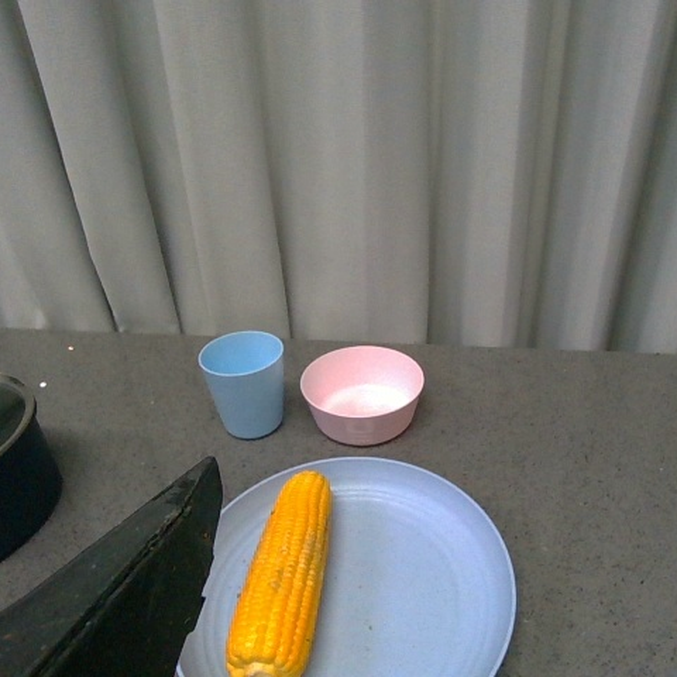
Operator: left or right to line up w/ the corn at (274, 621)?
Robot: left
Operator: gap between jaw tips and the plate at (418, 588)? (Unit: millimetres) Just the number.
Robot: 329
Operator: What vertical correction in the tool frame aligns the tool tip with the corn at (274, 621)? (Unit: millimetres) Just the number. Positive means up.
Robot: -231
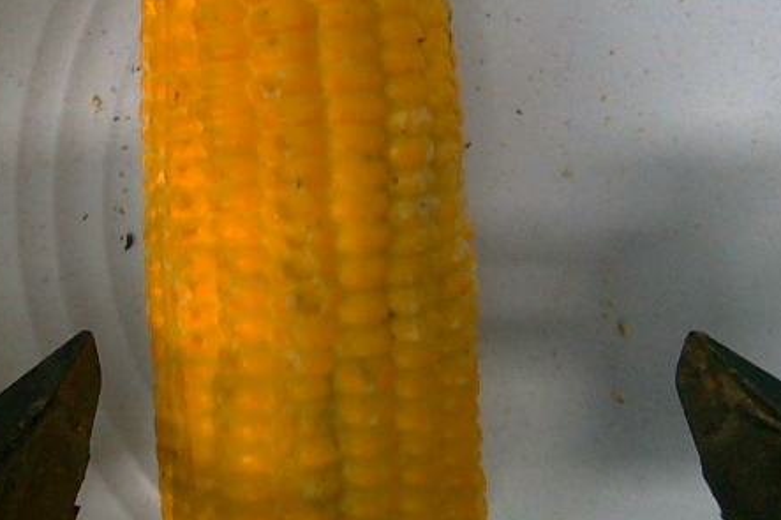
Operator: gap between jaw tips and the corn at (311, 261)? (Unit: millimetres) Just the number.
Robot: 23
